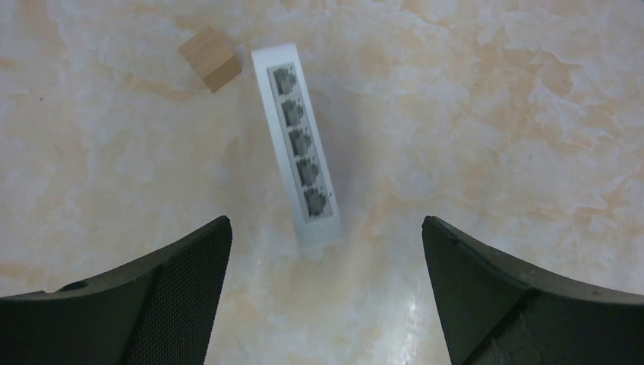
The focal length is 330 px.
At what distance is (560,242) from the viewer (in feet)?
0.760

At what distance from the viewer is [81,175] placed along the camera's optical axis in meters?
0.213

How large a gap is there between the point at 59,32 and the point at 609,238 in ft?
1.345

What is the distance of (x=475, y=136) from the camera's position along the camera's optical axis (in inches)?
9.18

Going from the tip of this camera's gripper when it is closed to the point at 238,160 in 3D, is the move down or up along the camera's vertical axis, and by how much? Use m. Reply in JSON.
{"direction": "up", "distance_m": 0.034}

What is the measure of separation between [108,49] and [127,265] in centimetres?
19.7

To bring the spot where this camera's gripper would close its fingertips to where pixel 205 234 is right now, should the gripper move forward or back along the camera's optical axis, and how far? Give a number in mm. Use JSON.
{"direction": "back", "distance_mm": 32}

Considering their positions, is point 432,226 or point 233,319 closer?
point 432,226

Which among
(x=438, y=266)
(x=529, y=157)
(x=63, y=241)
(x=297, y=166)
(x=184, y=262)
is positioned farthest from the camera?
(x=529, y=157)

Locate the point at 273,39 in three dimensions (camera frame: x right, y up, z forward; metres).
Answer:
(-0.037, 0.100, 0.228)

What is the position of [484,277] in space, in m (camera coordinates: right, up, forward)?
(0.044, -0.026, 0.091)

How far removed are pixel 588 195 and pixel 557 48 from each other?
0.366 ft

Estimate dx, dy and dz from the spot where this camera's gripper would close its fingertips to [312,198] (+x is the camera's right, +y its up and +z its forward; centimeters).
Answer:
(-0.7, 1.2, 0.5)

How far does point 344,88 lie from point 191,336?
17.8 cm

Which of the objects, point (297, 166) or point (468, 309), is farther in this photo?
point (297, 166)

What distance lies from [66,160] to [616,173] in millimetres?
385

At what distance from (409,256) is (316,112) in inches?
4.62

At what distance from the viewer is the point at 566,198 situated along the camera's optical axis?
0.234m

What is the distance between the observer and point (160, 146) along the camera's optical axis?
218 millimetres

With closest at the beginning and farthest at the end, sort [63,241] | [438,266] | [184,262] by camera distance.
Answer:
1. [184,262]
2. [438,266]
3. [63,241]

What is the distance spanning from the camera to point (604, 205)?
236 mm

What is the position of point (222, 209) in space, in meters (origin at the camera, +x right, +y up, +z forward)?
(-0.070, -0.018, 0.218)

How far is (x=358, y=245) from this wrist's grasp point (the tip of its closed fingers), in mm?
79

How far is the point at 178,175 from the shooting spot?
217 mm

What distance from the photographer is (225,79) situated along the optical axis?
21.9 cm

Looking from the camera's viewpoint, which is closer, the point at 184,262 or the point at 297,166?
the point at 184,262

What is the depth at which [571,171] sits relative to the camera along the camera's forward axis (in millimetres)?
236
